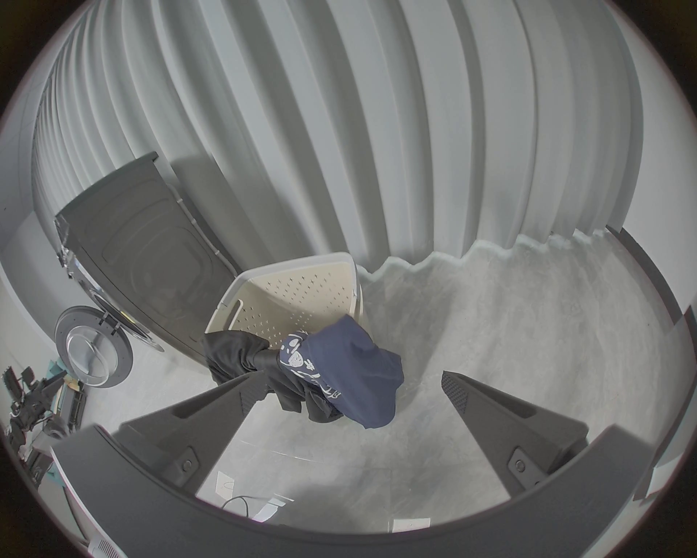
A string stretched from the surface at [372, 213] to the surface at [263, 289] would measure 471 millimetres.
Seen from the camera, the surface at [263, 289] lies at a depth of 568 millimetres.
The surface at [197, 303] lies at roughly 553 millimetres from the camera.
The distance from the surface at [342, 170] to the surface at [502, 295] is 742 millimetres.
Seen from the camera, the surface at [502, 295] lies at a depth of 604 millimetres.
